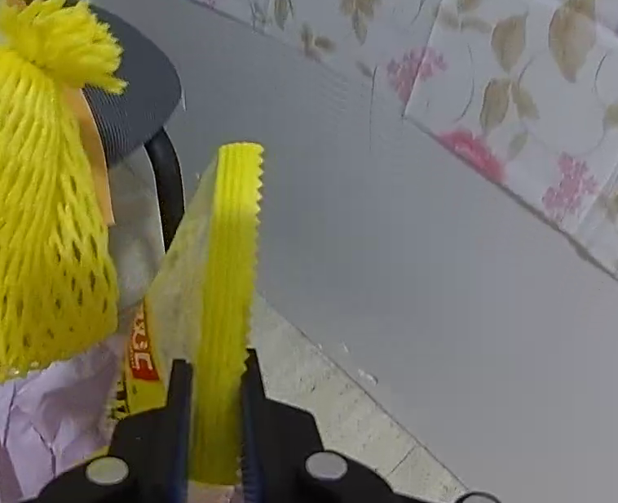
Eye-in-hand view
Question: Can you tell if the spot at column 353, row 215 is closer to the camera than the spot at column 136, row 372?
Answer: no

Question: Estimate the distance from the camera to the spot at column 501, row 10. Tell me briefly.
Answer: Estimated at 38.7 cm.

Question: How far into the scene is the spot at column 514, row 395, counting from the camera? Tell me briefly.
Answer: About 54.9 cm.

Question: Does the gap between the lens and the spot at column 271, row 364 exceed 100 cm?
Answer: no

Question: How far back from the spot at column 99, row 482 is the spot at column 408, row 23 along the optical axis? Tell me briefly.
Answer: 38.5 cm, approximately.

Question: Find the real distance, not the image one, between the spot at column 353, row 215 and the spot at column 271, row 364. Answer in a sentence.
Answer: My estimate is 26.8 cm.

